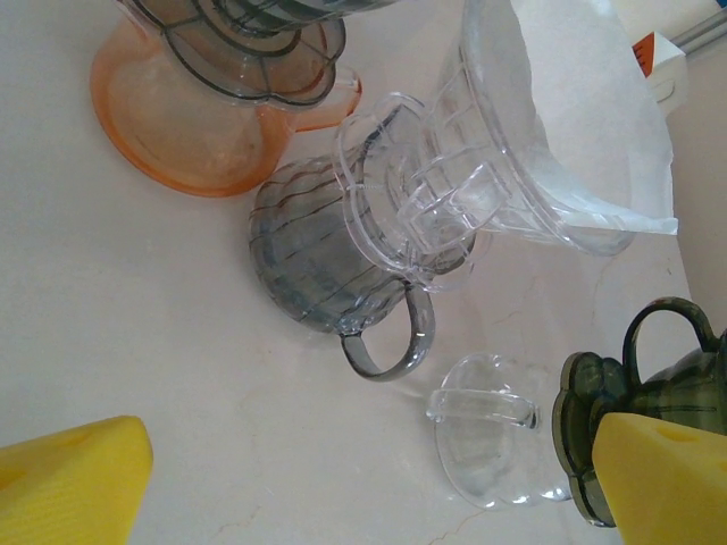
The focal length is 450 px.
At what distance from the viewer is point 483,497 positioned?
320mm

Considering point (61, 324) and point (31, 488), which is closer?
point (31, 488)

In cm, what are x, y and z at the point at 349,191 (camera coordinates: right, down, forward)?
(-0.6, -3.3, 18.6)

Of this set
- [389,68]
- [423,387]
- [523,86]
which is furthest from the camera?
[389,68]

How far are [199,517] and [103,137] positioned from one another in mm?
192

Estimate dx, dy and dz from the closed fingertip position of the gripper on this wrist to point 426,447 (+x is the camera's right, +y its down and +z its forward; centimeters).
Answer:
(4.0, 8.4, 20.6)

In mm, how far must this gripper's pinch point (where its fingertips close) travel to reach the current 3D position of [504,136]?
84

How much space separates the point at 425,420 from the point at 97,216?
23.2cm

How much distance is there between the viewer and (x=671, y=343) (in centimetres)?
58.4

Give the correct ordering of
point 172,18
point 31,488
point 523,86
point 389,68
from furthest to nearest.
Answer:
point 389,68
point 172,18
point 523,86
point 31,488

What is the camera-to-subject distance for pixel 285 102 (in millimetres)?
186

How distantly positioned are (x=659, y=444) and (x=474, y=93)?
0.095 metres

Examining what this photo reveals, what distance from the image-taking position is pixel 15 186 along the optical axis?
19.7 cm

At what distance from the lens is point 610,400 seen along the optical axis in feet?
0.785

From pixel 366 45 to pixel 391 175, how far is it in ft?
0.753

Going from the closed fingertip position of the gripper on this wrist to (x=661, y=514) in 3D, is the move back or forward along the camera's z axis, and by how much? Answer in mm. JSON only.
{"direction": "back", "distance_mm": 20}

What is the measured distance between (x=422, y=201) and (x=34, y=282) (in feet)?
0.558

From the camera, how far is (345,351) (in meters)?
0.253

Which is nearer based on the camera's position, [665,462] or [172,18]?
[665,462]

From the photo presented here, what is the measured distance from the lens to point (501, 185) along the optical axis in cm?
13.3

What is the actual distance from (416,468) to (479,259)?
0.179 m

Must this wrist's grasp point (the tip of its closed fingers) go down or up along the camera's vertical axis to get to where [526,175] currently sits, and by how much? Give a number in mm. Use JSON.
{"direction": "up", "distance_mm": 61}

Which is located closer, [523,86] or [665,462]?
[665,462]

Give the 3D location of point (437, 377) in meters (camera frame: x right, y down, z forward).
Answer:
(0.053, 0.076, 0.321)

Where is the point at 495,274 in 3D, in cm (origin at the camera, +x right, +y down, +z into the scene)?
(11.5, 0.2, 39.1)

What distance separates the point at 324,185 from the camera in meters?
0.209

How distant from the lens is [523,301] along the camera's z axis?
0.406m
